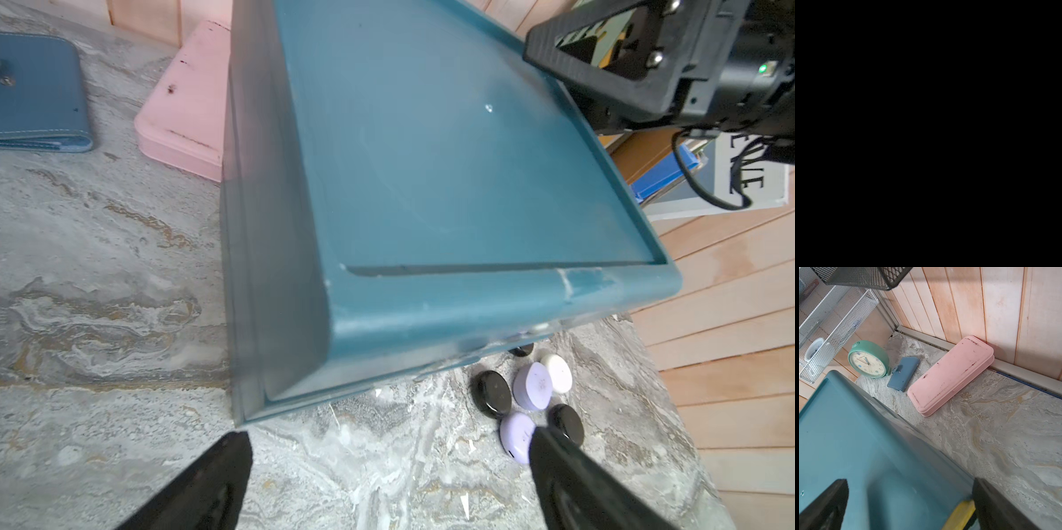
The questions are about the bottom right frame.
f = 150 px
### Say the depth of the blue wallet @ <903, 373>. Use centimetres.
Roughly 46.4 centimetres.

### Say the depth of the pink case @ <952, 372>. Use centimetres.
Roughly 35.0 centimetres.

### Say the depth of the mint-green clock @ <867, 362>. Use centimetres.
Roughly 47.4 centimetres.

